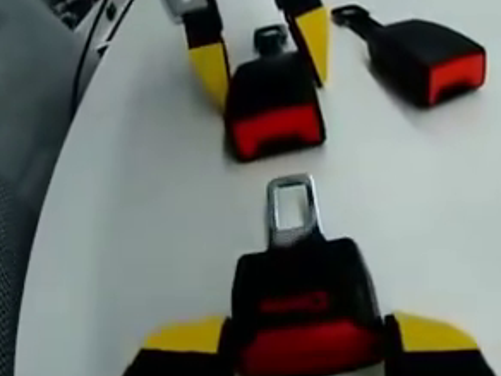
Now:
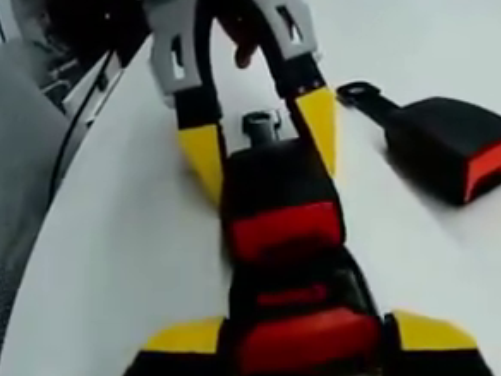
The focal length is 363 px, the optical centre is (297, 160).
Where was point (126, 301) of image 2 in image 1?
[141, 186]
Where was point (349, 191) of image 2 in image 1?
[336, 97]
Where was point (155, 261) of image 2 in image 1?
[166, 153]
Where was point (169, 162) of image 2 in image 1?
[178, 75]
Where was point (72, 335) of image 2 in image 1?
[94, 219]
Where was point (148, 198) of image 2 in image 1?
[160, 104]
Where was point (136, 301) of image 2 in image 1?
[150, 185]
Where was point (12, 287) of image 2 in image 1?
[37, 194]
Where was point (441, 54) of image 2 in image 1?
out of view
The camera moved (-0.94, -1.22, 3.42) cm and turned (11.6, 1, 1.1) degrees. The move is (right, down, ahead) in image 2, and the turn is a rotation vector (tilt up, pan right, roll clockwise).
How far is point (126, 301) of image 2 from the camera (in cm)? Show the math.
In image 1: (141, 186)
Lens distortion: too large to triangulate
Depth ≈ 15.0 cm
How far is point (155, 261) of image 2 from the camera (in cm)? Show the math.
In image 1: (166, 153)
Lens distortion: too large to triangulate
Depth ≈ 16.9 cm
